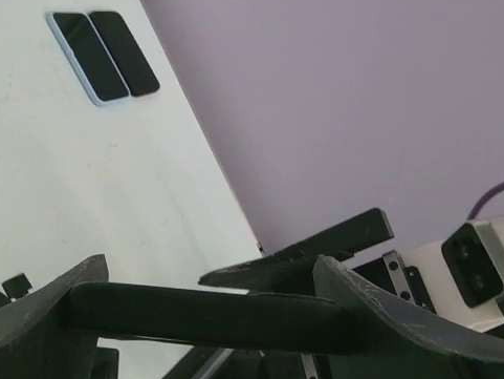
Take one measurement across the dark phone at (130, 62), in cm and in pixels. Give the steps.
True size: about 14.9 cm
Opposite edges: (103, 12), (148, 93)
Apparent size = sqrt((148 - 103)^2 + (93 - 12)^2) = 93 px
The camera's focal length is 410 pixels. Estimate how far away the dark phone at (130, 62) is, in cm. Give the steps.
Distance from the camera = focal length * true size / apparent size = 410 * 14.9 / 93 = 65.7 cm
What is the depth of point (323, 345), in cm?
10.3
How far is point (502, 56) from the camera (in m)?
0.60
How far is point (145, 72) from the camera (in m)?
0.70
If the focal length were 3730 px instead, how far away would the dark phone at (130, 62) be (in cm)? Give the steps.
Distance from the camera = focal length * true size / apparent size = 3730 * 14.9 / 93 = 597.6 cm
